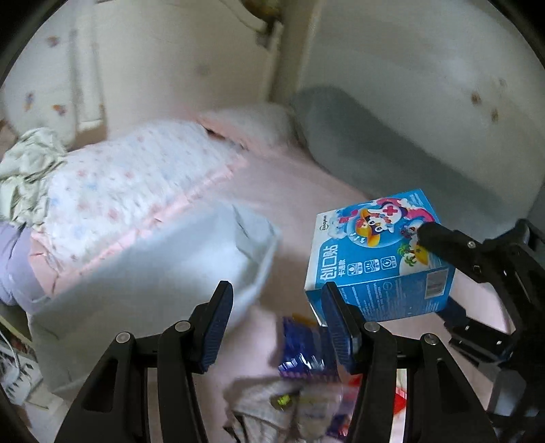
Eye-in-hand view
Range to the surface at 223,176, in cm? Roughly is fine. Around 57 centimeters.
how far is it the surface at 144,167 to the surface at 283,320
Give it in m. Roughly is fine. Around 0.47 meters.
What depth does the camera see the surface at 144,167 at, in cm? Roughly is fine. Around 43 centimeters.
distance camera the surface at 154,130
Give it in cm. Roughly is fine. Around 51 centimeters.
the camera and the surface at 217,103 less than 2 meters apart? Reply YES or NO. YES.
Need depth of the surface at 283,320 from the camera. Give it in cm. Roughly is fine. Around 28 centimeters.
